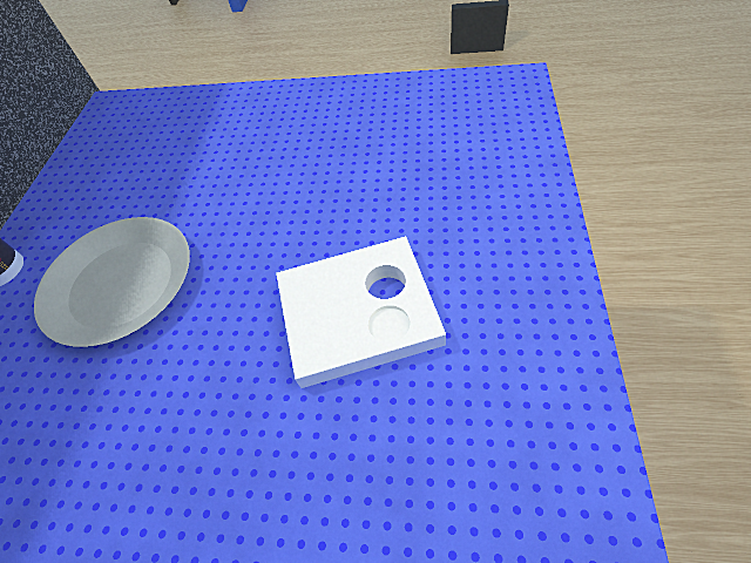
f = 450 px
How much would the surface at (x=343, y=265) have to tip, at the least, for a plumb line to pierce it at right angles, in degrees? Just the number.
0
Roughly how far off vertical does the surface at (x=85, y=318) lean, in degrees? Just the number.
89
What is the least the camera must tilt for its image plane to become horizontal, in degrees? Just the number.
35
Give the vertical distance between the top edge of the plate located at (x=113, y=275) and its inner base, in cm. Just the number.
1.6
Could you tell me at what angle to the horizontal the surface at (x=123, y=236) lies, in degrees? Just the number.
27
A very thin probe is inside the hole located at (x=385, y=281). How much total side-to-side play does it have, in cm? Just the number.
4.6
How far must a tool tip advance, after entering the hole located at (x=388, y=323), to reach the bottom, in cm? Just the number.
0.6
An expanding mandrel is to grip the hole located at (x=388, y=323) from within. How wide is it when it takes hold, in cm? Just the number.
4.4
